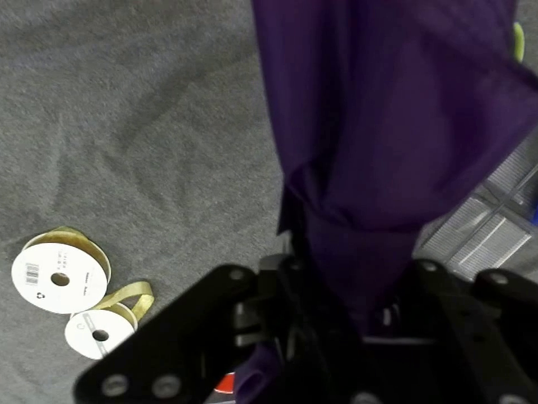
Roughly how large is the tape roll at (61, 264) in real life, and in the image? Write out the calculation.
Real size ≈ 10.5 cm
Edges: (25, 244), (98, 301)
Size in the image = √((98 − 25)² + (301 − 244)²) = 93 px
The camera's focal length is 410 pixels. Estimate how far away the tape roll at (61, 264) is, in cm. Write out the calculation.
Depth = focal length × real size ÷ size in the image = 410 × 10.5 ÷ 93 = 46.3 cm
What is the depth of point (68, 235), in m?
0.46
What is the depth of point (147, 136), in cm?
41.0
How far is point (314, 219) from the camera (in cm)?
13.5
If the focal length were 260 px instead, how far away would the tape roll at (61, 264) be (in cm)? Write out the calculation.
Depth = focal length × real size ÷ size in the image = 260 × 10.5 ÷ 93 = 29.4 cm
